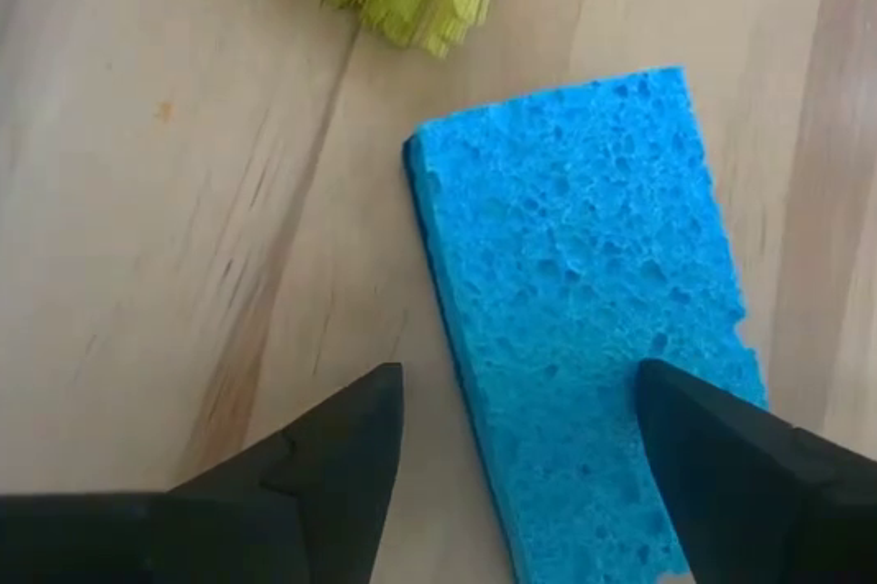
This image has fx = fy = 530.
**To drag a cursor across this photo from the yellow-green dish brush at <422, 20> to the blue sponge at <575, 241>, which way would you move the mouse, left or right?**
right

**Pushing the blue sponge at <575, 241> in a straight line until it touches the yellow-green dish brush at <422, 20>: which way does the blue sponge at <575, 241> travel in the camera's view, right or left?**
left

